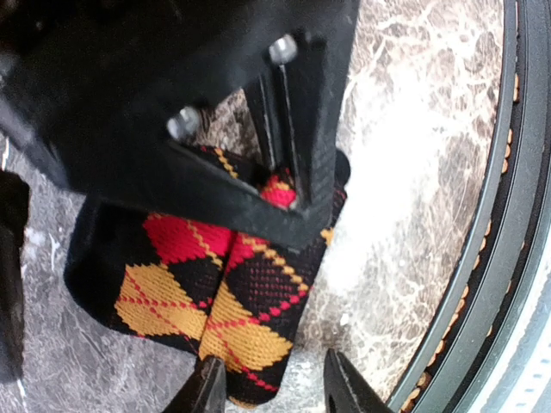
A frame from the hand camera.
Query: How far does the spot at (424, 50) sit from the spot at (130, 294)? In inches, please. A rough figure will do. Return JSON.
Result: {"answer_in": 7}
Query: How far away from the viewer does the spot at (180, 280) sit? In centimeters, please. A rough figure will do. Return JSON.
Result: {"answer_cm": 10}
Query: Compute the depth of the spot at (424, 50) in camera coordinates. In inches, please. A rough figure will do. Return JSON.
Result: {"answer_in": 4}
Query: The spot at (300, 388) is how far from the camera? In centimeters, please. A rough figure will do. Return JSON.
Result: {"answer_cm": 12}
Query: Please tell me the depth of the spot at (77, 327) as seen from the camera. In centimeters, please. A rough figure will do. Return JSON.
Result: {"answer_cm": 12}
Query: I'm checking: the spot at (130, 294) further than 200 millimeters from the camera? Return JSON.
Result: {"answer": false}
